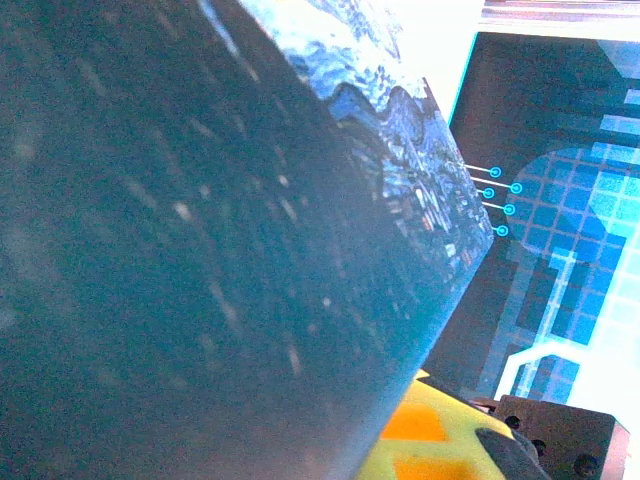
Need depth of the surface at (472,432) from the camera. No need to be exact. Roughly 6 cm.
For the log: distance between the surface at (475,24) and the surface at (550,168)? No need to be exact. Straight line: 26 cm.
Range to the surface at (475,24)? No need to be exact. The surface at (475,24) sits about 60 cm away.
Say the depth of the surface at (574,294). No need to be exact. Close to 60 cm.
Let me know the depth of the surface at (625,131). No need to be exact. Looks like 58 cm.
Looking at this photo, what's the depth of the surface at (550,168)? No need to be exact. Close to 62 cm.
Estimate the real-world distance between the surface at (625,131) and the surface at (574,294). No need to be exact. About 26 cm.
